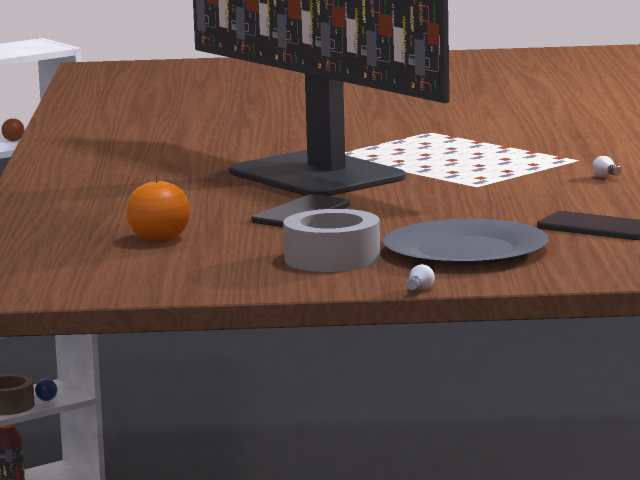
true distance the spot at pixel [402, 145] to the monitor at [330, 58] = 30 centimetres
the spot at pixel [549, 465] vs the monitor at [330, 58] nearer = the monitor at [330, 58]
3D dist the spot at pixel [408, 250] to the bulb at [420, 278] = 15 centimetres
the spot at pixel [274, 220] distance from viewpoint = 287 centimetres
